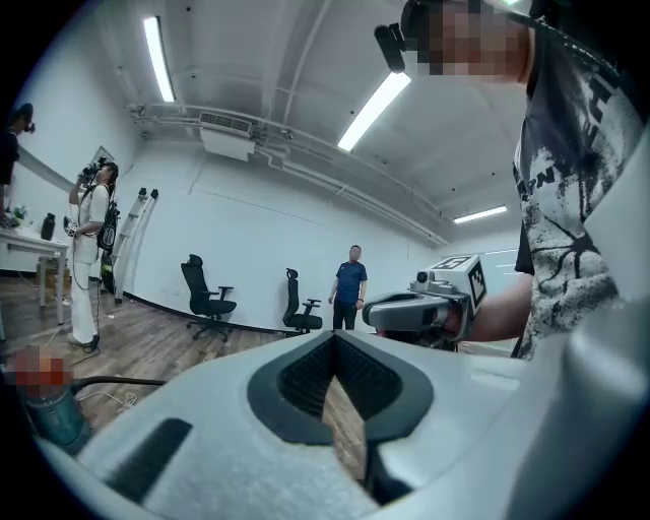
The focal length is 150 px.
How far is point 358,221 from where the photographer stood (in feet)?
10.826

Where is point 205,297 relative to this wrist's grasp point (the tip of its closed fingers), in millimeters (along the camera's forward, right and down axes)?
(1603, -1696, 493)

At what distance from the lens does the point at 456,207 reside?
3384 millimetres

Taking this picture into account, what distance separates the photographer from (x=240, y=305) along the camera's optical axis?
2223 mm

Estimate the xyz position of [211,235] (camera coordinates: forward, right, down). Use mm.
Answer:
(2140, -1940, -357)

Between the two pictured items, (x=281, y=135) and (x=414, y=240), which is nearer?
(x=281, y=135)

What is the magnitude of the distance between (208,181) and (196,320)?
92.57 inches

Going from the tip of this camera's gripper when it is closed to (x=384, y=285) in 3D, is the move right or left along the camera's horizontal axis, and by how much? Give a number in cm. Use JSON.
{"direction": "right", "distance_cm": 125.0}

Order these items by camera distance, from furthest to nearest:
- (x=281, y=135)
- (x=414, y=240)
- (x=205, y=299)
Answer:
(x=414, y=240)
(x=281, y=135)
(x=205, y=299)

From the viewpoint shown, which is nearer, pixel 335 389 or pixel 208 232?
pixel 335 389

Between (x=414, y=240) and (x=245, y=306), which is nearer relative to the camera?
(x=245, y=306)

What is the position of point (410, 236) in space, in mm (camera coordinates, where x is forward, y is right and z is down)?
(4003, 2257, -583)

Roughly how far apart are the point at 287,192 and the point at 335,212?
3.383 ft

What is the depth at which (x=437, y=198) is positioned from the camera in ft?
11.671

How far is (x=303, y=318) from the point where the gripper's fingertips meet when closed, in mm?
2128

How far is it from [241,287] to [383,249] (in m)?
3.055

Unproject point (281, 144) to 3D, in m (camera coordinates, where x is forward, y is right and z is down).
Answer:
(2.136, -0.796, -1.849)

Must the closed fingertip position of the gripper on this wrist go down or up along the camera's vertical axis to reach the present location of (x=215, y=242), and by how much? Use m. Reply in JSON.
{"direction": "up", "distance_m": 0.293}

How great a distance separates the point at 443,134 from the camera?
184.4cm

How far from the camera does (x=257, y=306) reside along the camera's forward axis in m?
2.335

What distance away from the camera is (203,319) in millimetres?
1890

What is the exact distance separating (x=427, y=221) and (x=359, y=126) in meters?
3.510

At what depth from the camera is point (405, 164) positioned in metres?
2.801

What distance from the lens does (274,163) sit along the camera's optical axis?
2260 mm

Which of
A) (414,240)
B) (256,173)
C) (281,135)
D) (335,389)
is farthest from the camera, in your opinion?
(414,240)

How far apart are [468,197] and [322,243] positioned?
145.21 inches

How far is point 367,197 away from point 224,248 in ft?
8.683
